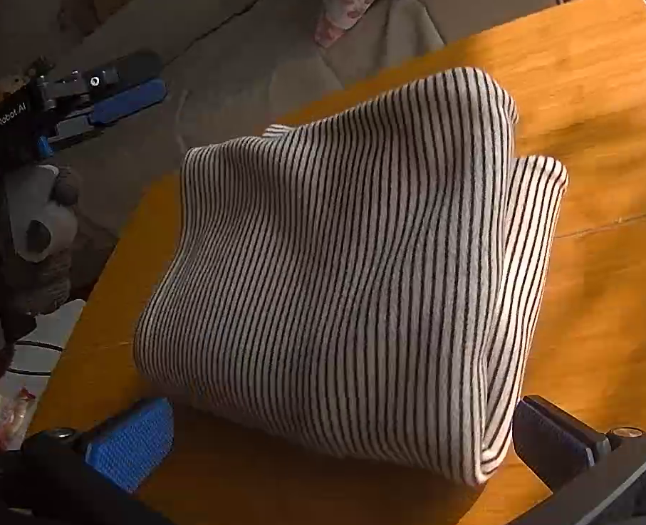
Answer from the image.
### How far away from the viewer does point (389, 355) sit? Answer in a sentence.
In camera coordinates, point (389, 355) has a depth of 17.2 cm.

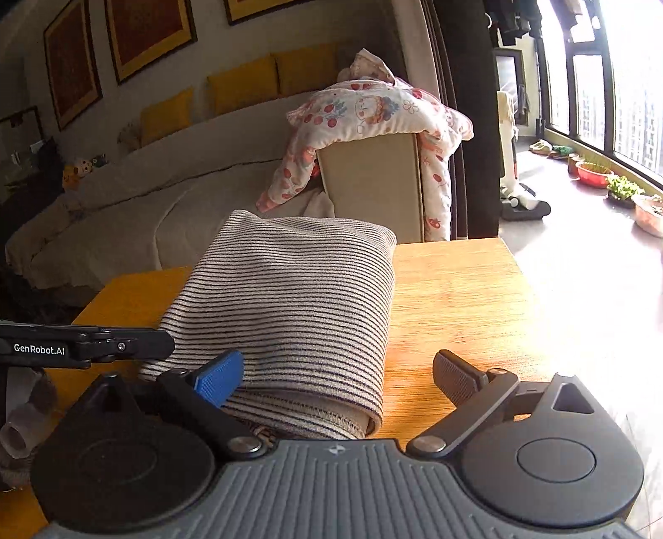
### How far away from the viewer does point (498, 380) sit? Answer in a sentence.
In camera coordinates, point (498, 380) has a depth of 8.2 cm.

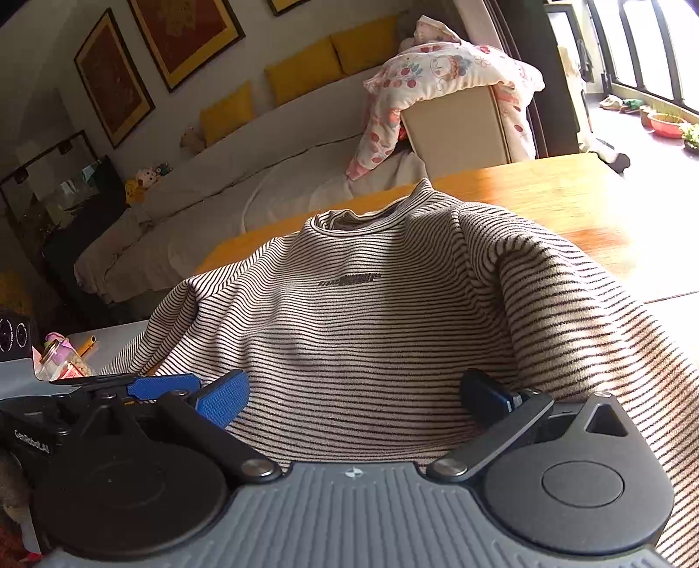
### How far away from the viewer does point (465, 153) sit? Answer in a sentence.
In camera coordinates, point (465, 153) has a depth of 72.9 cm.

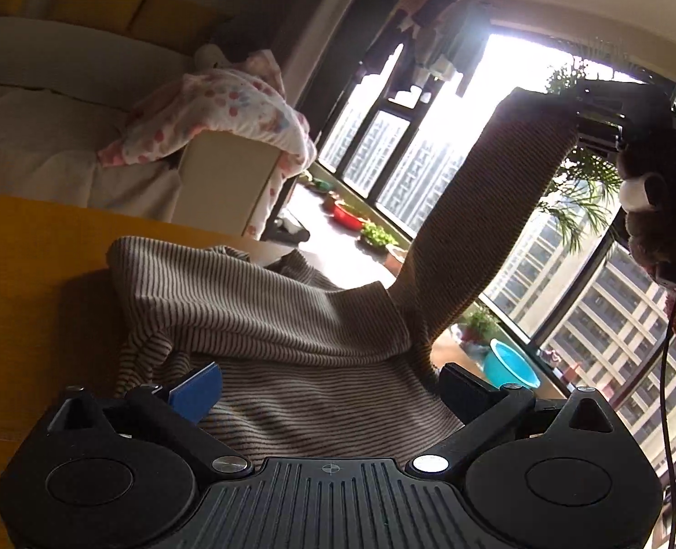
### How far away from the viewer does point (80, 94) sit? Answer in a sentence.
In camera coordinates, point (80, 94) has a depth of 87.4 cm.

